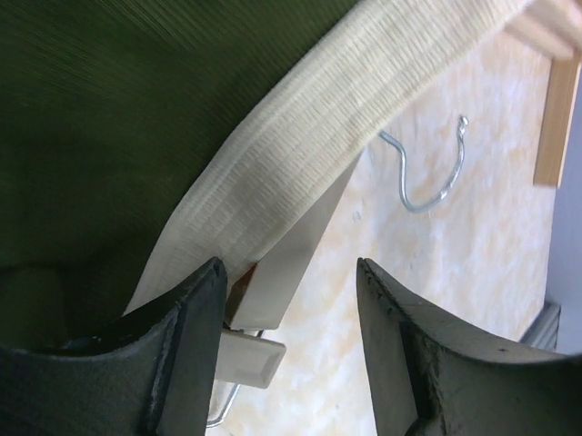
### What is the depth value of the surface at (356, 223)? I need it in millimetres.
224 millimetres

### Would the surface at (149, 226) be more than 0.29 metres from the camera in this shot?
no

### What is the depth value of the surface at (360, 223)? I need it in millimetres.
227 millimetres

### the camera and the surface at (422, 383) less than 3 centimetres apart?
no

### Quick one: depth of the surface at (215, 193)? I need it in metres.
0.133 metres

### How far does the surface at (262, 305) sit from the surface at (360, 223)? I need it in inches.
3.7 inches

